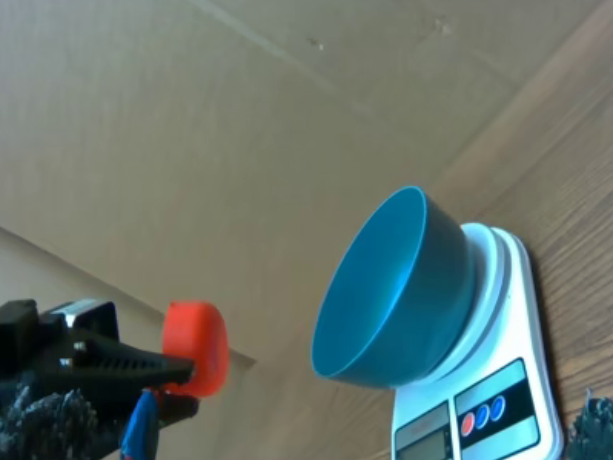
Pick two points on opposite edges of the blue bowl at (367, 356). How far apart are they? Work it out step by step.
Actual size ≈ 13.7 cm
Opposite edges: (357, 383), (443, 211)
Apparent size = √((443 − 357)² + (383 − 211)²) = 192 px
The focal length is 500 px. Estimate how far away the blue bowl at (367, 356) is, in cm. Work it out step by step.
Distance from the camera = focal length × actual size / apparent size = 500 × 13.7 / 192 = 35.7 cm
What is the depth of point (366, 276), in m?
0.48
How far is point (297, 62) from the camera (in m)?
0.62
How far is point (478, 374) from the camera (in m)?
0.34
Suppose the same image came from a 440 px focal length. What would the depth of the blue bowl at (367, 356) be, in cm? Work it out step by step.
Distance from the camera = focal length × actual size / apparent size = 440 × 13.7 / 192 = 31.4 cm
